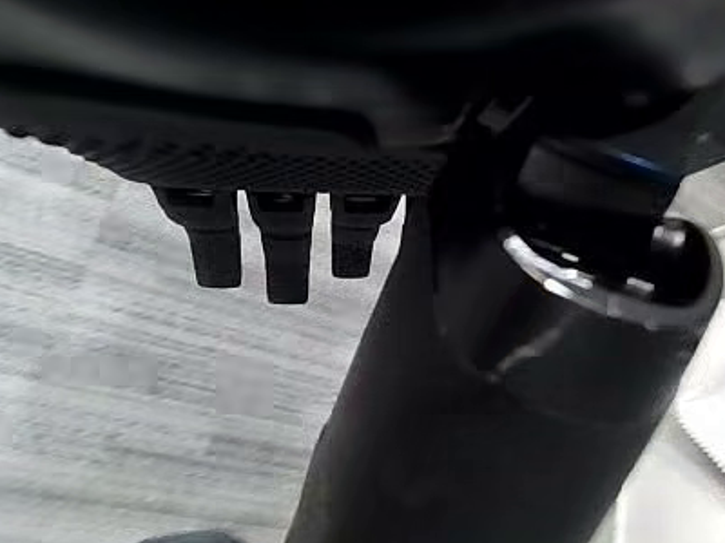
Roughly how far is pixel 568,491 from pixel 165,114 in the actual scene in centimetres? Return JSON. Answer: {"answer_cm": 7.7}
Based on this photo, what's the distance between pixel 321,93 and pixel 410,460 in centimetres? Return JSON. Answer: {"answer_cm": 5.5}
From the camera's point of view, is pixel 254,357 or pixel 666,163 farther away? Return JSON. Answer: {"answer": "pixel 254,357"}
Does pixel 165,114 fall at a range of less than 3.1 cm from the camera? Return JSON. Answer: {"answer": false}
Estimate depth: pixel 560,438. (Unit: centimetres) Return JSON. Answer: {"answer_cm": 7.5}
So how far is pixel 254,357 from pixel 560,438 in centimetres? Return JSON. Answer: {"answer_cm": 54.1}
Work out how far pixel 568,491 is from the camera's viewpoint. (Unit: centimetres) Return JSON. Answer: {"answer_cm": 8.3}
